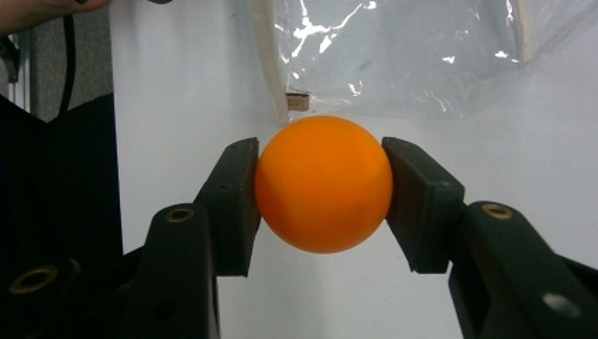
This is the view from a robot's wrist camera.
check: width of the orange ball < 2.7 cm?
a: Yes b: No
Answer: b: No
